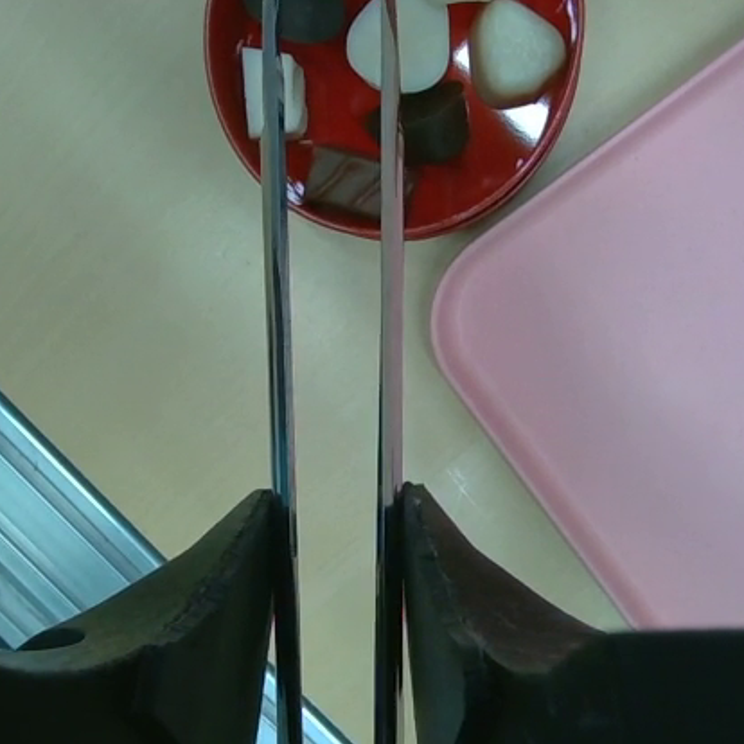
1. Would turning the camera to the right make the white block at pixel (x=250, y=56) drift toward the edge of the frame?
Yes
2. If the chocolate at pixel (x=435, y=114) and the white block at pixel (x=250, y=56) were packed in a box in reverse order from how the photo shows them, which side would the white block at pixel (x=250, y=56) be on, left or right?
Right
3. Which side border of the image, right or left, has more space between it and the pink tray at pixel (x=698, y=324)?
Left
